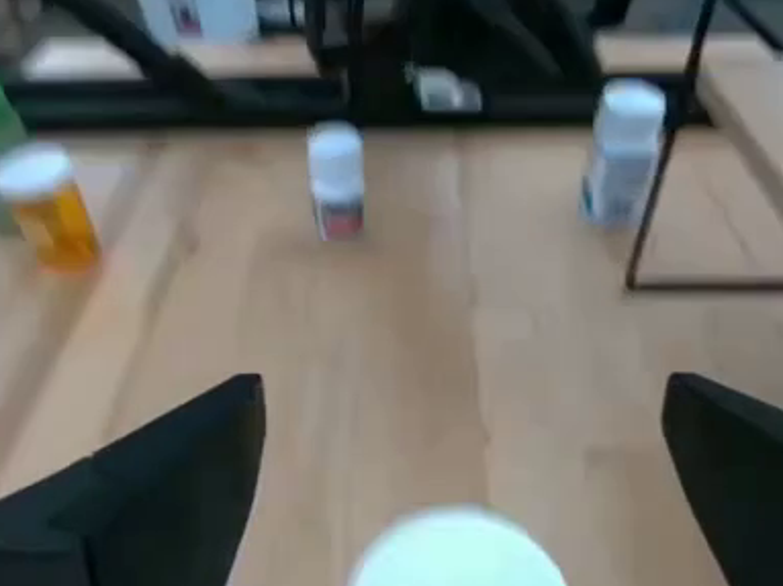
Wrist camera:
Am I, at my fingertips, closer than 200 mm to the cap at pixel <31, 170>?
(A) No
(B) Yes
A
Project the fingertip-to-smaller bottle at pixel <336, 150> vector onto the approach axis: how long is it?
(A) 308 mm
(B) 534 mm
A
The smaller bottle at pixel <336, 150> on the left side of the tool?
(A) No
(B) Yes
B
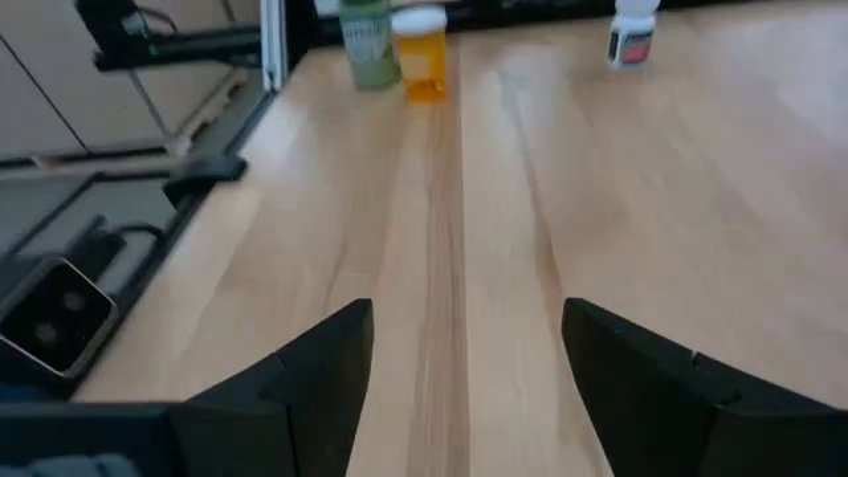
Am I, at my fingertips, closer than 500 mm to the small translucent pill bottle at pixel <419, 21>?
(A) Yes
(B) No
A
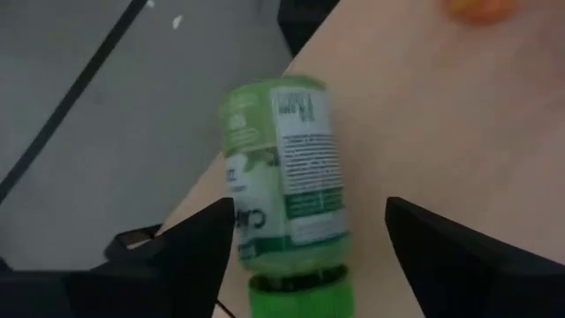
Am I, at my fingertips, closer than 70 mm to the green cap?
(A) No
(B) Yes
B
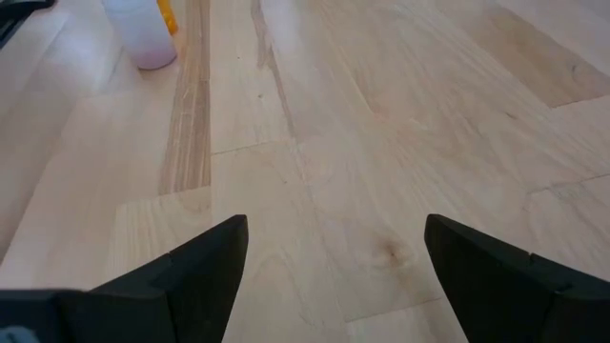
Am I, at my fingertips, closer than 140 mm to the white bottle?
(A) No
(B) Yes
A
